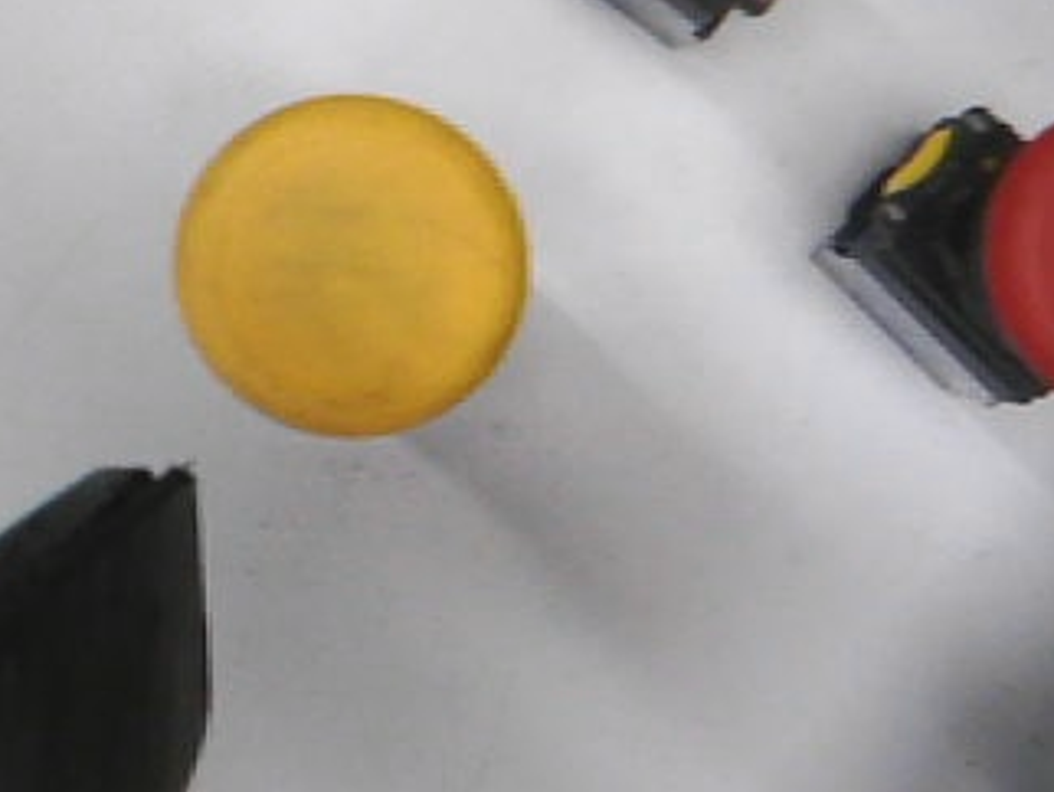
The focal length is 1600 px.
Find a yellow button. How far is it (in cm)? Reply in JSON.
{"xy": [351, 270], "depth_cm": 17.5}
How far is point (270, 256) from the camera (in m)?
0.173
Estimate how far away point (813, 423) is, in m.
0.262
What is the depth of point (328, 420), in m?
0.174
